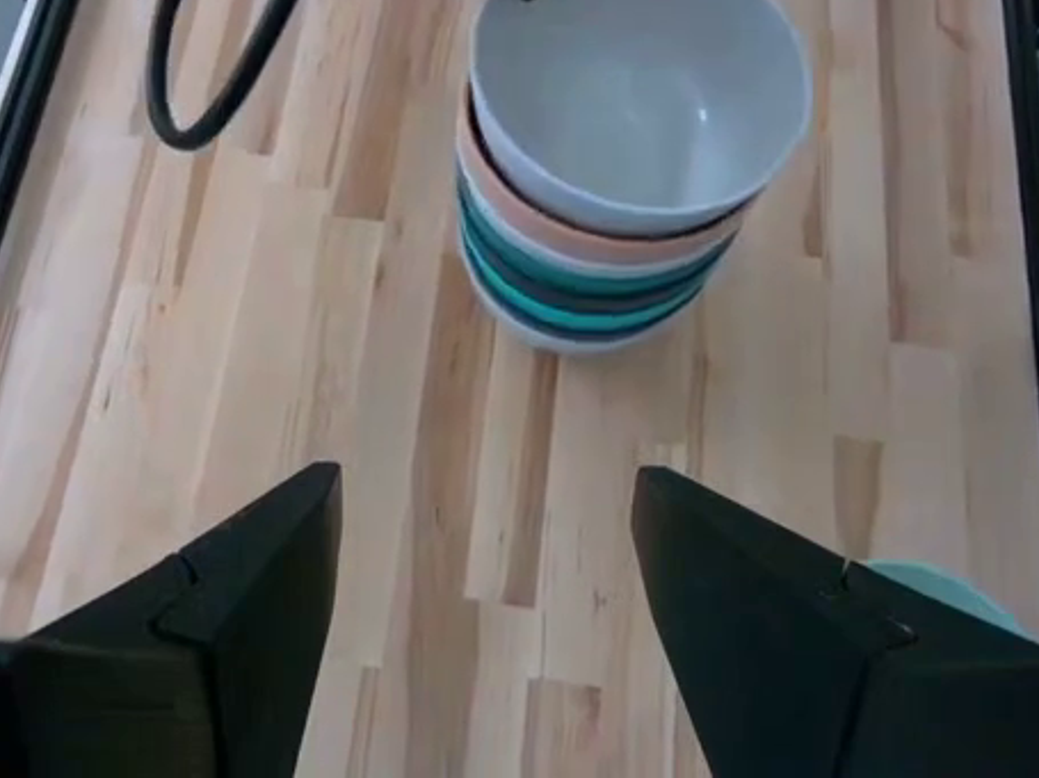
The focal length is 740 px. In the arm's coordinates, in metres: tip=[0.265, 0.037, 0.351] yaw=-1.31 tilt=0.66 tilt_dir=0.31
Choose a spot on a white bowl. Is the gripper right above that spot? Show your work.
White bowl: pixel (647, 94)
Going straight down, the gripper lands at: (476, 585)
Error right in the picture: about 0.086 m
Error up in the picture: about 0.223 m
Picture right, in the arm's axes = (cos(yaw), sin(yaw)) = (cos(-1.31), sin(-1.31)) = (0.258, -0.966)
Picture up, in the arm's axes = (-sin(yaw), cos(yaw)) = (0.966, 0.258)
Move = error right * picture right + error up * picture up = 0.086 * (0.258, -0.966) + 0.223 * (0.966, 0.258) = (0.238, -0.026) m
New position = tip + move = (0.265, 0.037) + (0.238, -0.026) = (0.503, 0.011) m
Distance to move = sqrt(0.238^2 + (-0.026)^2) = 0.239 m
Lined up (within 0.02 m)? 0.239 >= 0.02, so no
